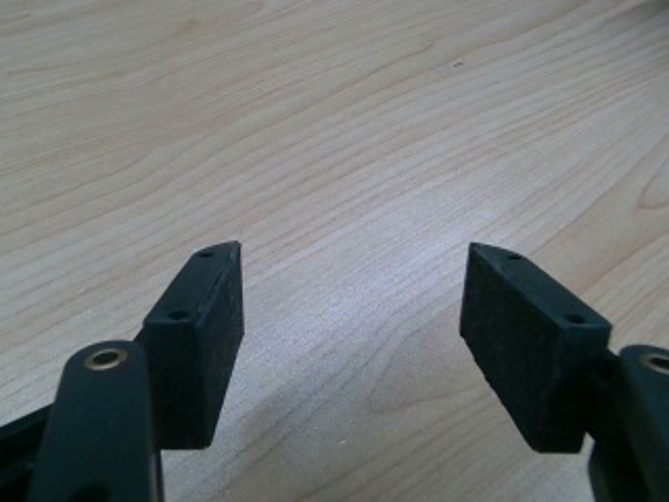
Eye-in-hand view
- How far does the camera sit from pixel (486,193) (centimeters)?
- 17.5 centimeters
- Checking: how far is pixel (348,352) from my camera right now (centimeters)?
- 13.3 centimeters
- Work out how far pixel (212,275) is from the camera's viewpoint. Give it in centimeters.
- 8.5 centimeters
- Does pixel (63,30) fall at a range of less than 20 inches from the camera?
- Yes
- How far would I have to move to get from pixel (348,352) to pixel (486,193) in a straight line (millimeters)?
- 85 millimeters
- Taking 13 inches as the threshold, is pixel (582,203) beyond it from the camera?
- No
